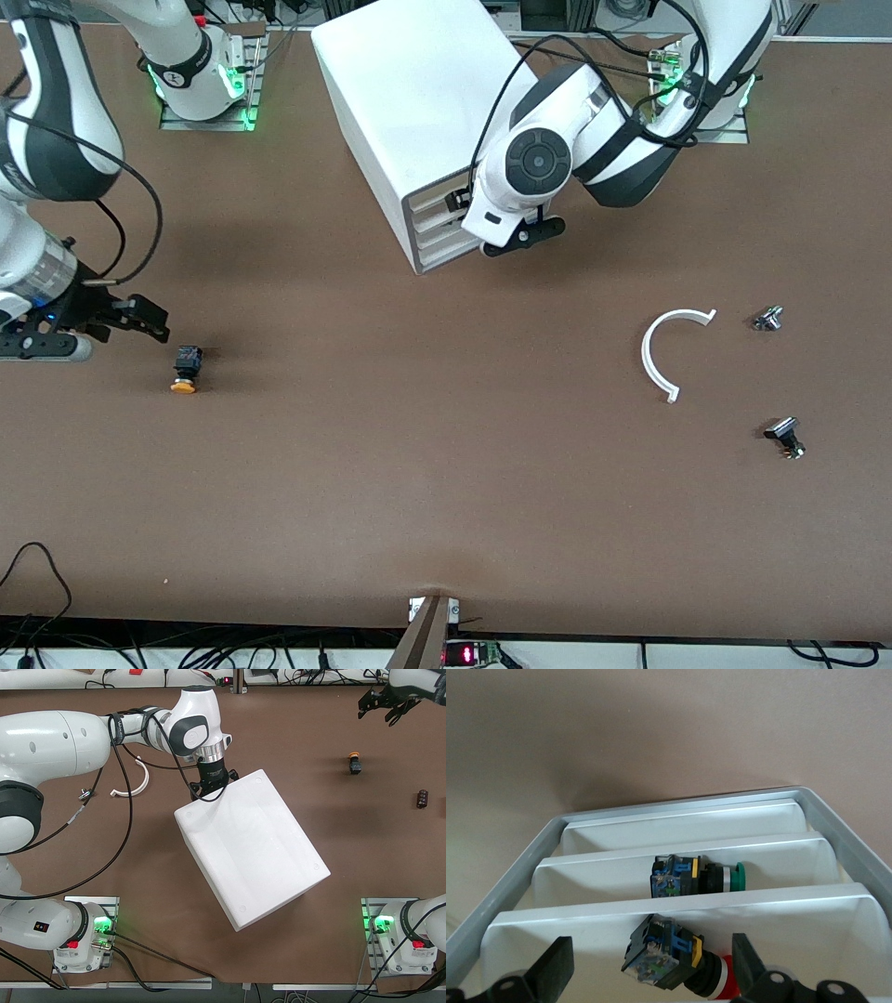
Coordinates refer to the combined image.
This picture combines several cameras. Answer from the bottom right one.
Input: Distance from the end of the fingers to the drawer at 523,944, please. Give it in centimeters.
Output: 10.2cm
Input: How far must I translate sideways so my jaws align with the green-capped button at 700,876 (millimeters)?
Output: right 34mm
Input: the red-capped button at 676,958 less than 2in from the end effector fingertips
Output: yes
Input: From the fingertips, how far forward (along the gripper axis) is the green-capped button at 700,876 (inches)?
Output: 2.2in
